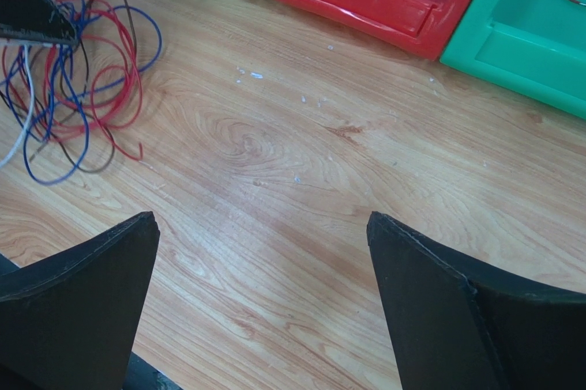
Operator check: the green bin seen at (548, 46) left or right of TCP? Right
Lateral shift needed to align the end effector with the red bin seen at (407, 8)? 0.080 meters right
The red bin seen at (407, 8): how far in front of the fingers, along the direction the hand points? Approx. 0.122 meters
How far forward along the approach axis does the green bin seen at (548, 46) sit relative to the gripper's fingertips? Approx. 0.086 meters
